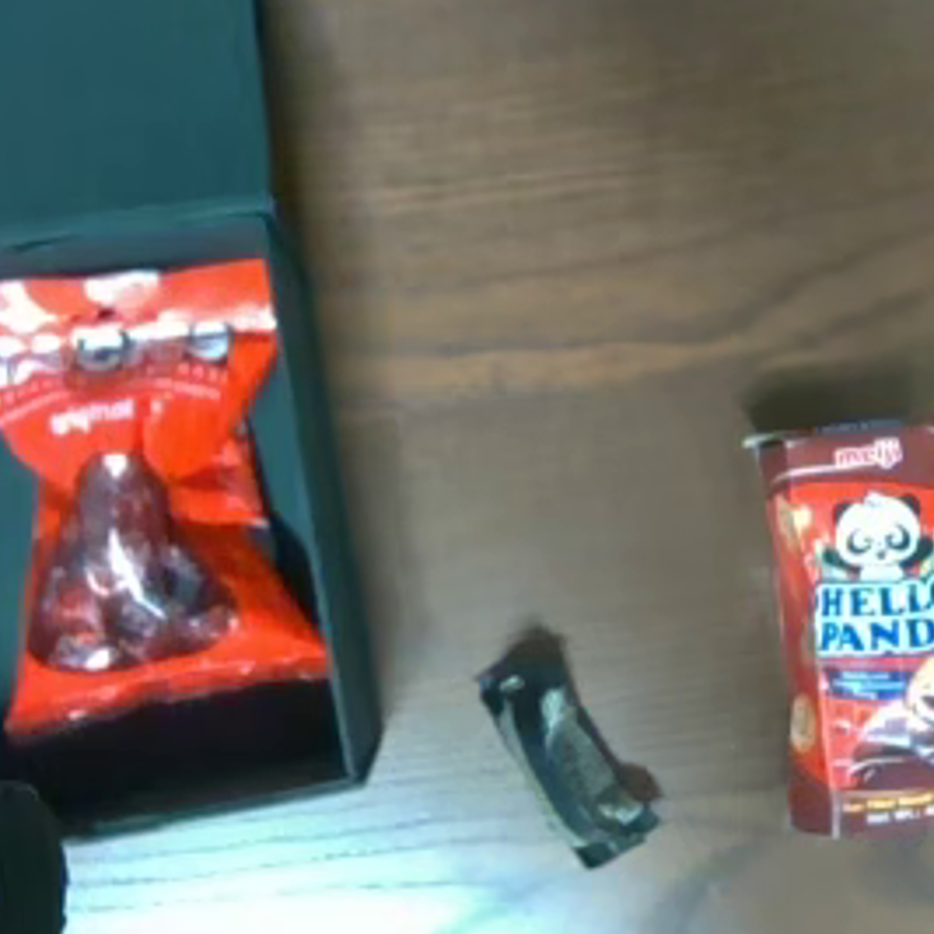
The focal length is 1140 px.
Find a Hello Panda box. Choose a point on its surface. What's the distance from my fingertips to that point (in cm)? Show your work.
Where the fingertips would meet: pixel (606, 880), depth ≈ 9.5 cm
Hello Panda box: pixel (855, 473), depth ≈ 39.7 cm
Forward = object depth - fingertip depth = 39.7 - 9.5 = 30.2 cm
Right of the fingertips ≈ 8.6 cm
Down from the fingertips ≈ -3.1 cm
Distance = √(forward² + right² + down²) = √(30.2² + 8.6² + (-3.1)²) = 31.6 cm
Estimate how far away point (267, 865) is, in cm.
41.2
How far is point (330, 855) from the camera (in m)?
0.415
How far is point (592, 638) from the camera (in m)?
0.432
